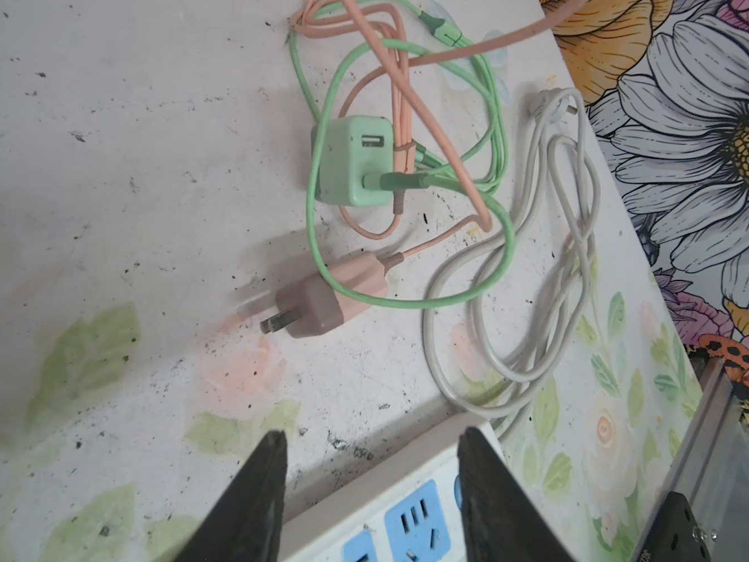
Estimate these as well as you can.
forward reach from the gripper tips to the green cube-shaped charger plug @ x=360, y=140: 13.5 centimeters
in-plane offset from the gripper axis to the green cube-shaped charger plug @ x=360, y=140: left 0.8 centimeters, up 4.3 centimeters
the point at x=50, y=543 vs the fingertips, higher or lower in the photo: lower
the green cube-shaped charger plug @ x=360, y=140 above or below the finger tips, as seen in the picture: above
